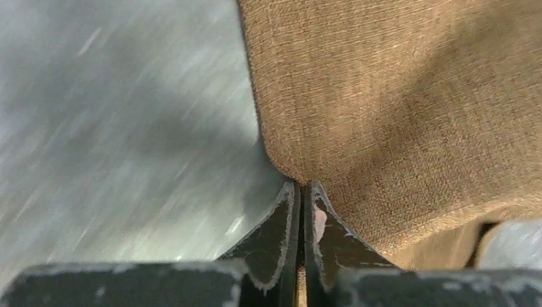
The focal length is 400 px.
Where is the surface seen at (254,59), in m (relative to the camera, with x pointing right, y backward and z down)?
(-0.005, -0.130, -0.031)

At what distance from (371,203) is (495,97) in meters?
0.068

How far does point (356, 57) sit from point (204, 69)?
0.187ft

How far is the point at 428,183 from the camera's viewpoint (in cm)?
15.0

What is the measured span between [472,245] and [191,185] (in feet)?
0.701

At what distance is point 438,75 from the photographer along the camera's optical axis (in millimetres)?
157

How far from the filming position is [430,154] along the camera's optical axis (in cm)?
15.2

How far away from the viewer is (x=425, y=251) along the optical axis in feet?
0.727

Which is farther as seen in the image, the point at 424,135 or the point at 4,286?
the point at 424,135

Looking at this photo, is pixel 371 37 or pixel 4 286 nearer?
pixel 4 286

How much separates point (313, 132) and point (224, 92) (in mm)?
37

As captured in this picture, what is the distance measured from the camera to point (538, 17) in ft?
0.526

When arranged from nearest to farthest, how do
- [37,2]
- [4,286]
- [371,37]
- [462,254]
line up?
[37,2], [4,286], [371,37], [462,254]

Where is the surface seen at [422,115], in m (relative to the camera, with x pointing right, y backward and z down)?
(0.062, -0.155, -0.015)

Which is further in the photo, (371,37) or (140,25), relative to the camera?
(371,37)

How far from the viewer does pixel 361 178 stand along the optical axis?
15.3 centimetres

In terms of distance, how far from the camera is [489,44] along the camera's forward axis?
0.158 meters

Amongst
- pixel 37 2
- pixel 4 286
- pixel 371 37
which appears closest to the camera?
pixel 37 2

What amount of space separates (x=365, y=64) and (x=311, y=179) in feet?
0.157

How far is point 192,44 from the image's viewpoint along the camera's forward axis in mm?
119

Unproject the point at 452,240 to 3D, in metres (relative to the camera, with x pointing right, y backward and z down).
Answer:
(0.114, -0.238, 0.055)

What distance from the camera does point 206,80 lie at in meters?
0.125

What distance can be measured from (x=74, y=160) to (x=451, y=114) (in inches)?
5.27
